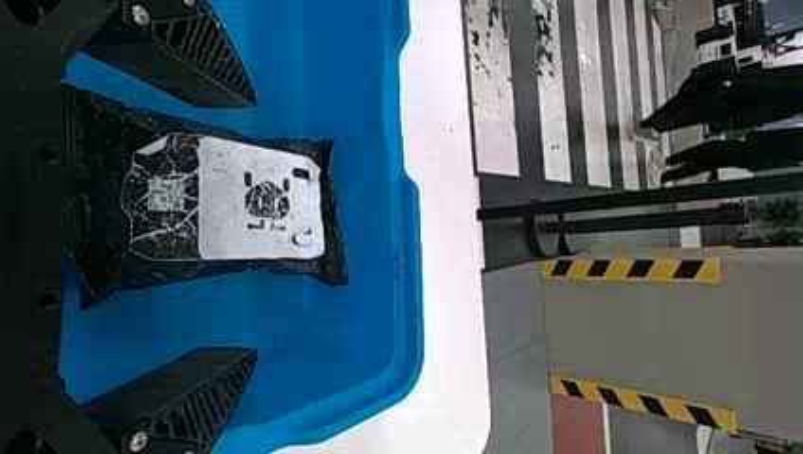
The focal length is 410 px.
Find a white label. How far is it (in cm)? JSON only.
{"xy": [222, 195], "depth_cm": 18.4}
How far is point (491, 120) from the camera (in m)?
1.961
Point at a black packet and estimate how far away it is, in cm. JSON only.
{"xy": [142, 243], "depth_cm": 16.5}
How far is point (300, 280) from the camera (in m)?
0.260
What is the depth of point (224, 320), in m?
0.227
